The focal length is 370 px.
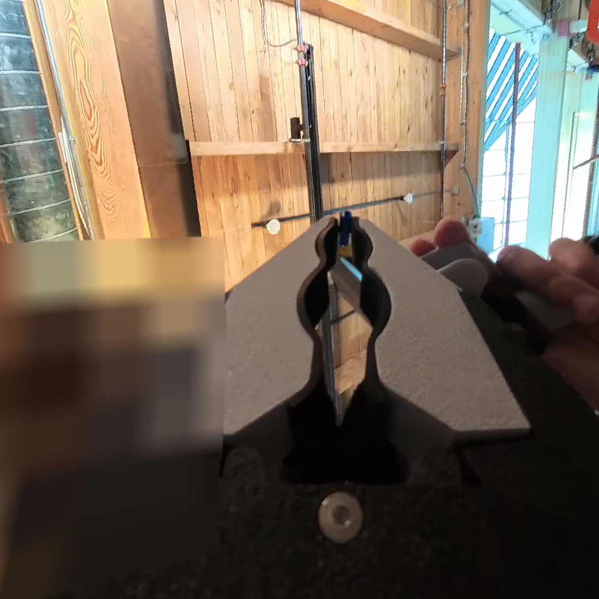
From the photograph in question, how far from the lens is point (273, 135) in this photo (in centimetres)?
318.4

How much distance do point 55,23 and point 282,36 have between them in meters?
1.916

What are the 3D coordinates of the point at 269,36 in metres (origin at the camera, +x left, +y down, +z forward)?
(0.223, -2.186, 2.940)

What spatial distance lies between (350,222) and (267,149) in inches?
117.14

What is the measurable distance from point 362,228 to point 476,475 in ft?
0.259

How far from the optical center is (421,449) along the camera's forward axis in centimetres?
6.9

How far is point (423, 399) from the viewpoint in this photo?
2.71 inches

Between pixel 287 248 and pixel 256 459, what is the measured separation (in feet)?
0.208

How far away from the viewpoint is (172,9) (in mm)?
2448

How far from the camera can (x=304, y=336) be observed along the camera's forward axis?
0.277 ft

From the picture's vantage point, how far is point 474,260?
0.170 meters

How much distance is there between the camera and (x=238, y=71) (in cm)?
284.5

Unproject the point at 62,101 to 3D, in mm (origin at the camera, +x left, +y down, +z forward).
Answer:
(1110, -963, 1873)

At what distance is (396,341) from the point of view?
0.264 ft

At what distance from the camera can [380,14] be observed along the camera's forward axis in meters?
3.376

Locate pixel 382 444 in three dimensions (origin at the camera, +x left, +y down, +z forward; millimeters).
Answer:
(-27, 44, 118)
